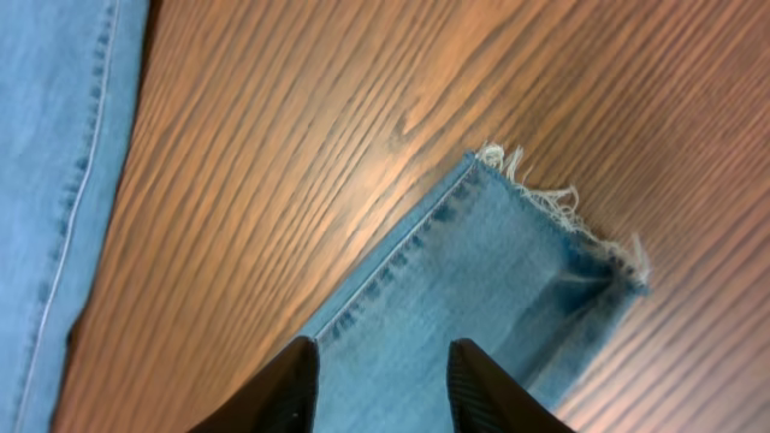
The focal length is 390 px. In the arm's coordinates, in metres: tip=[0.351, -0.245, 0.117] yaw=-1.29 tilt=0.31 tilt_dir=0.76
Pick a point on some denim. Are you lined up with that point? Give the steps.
Denim: at (70, 40)
Going straight down, the gripper lands at: (415, 241)
Error right in the image ~ -0.213 m
Error up in the image ~ 0.117 m
Image right, in the arm's axes = (cos(yaw), sin(yaw)) = (cos(-1.29), sin(-1.29)) = (0.277, -0.961)
Image up, in the arm's axes = (-sin(yaw), cos(yaw)) = (0.961, 0.277)
Move = error right * image right + error up * image up = -0.213 * (0.277, -0.961) + 0.117 * (0.961, 0.277) = (0.053, 0.237) m
Target = tip + move = (0.351, -0.245) + (0.053, 0.237) = (0.404, -0.008) m
Distance to move = sqrt(0.053**2 + 0.237**2) = 0.243 m
Lined up (within 0.02 m)? 0.243 >= 0.02, so no
